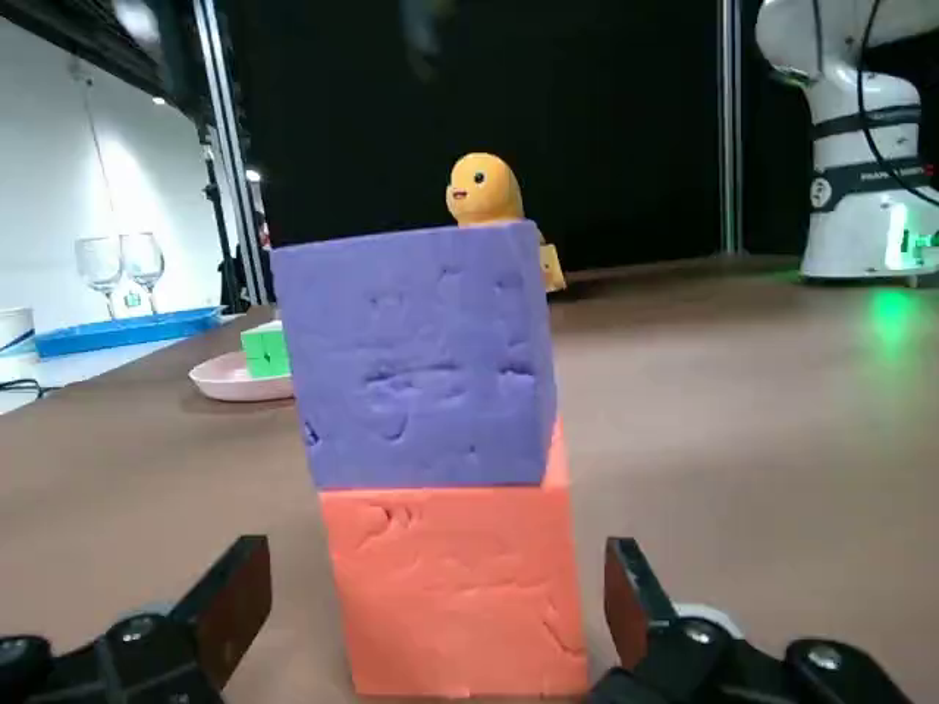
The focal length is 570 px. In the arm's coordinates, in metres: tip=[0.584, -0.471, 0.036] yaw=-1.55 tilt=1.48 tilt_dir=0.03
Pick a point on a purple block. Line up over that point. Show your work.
Purple block: at (418, 360)
Where the gripper would land: (461, 663)
Error right in the picture ≈ 0.003 m
Error up in the picture ≈ -0.013 m, after correcting for the viewing angle (in raw pixels, the point is above the landing spot)
Picture right, in the arm's axes = (cos(yaw), sin(yaw)) = (cos(-1.55), sin(-1.55)) = (0.021, -1.000)
Picture up, in the arm's axes = (-sin(yaw), cos(yaw)) = (1.000, 0.021)
Move = error right * picture right + error up * picture up = 0.003 * (0.021, -1.000) + (-0.013) * (1.000, 0.021) = (-0.013, -0.003) m
Goal = tip + move = (0.584, -0.471) + (-0.013, -0.003) = (0.571, -0.474) m
Distance to move = sqrt((-0.013)^2 + (-0.003)^2) = 0.013 m
Lined up before the move (within 0.02 m)? 0.013 < 0.02, so yes
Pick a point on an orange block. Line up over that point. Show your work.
Orange block: at (448, 607)
Where the gripper would land: (461, 663)
Error right in the picture ≈ 0.001 m
Error up in the picture ≈ -0.014 m, after correcting for the viewing angle (in raw pixels, the point is above the landing spot)
Picture right, in the arm's axes = (cos(yaw), sin(yaw)) = (cos(-1.55), sin(-1.55)) = (0.021, -1.000)
Picture up, in the arm's axes = (-sin(yaw), cos(yaw)) = (1.000, 0.021)
Move = error right * picture right + error up * picture up = 0.001 * (0.021, -1.000) + (-0.014) * (1.000, 0.021) = (-0.014, -0.001) m
Goal = tip + move = (0.584, -0.471) + (-0.014, -0.001) = (0.570, -0.472) m
Distance to move = sqrt((-0.014)^2 + (-0.001)^2) = 0.014 m
Lined up before the move (within 0.02 m)? 0.014 < 0.02, so yes
